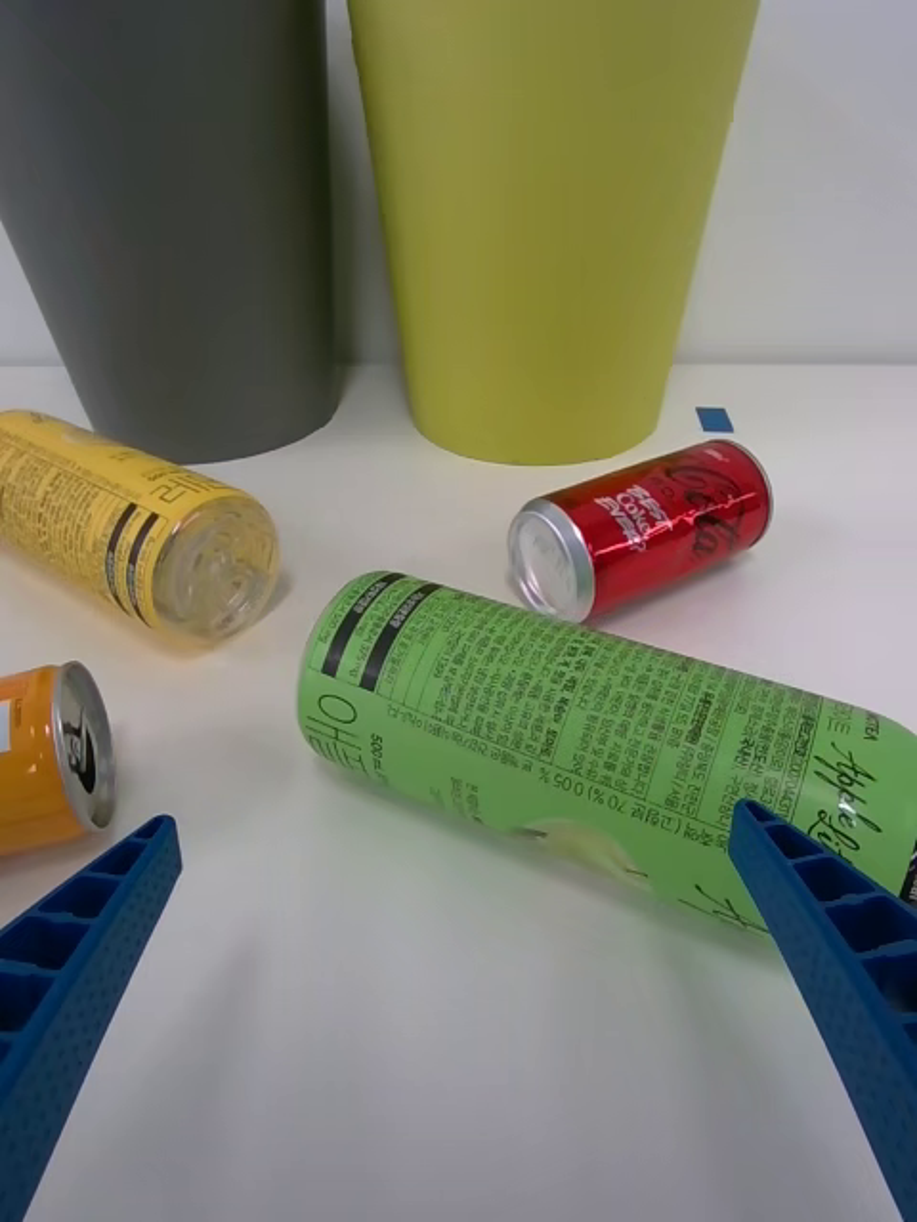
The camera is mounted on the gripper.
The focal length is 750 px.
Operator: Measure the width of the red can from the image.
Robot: The red can: about 2.0 in.
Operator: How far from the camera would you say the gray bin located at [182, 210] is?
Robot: Roughly 13.8 in from the viewpoint.
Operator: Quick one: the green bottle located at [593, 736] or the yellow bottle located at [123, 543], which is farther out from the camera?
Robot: That's the yellow bottle.
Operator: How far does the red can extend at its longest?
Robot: Best guess, 4.6 in.
